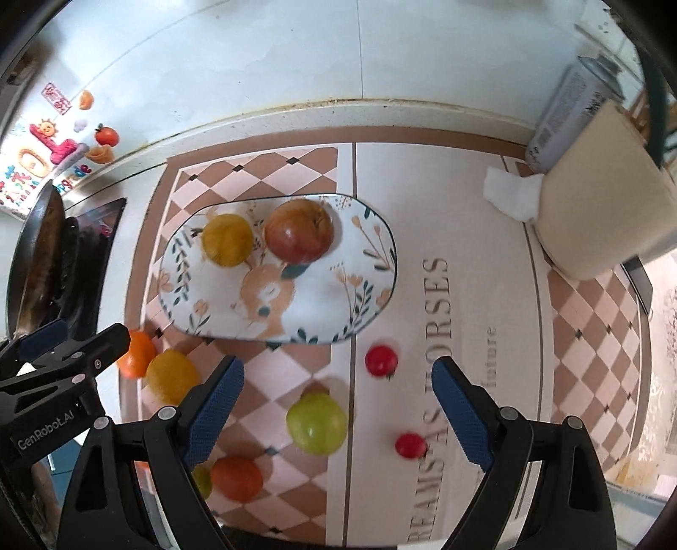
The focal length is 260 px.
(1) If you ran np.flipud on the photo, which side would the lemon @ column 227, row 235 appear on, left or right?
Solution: left
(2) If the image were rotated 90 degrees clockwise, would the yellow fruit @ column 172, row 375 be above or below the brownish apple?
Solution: above
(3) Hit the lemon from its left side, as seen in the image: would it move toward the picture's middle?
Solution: yes
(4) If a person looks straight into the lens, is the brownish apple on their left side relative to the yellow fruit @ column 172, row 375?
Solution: yes
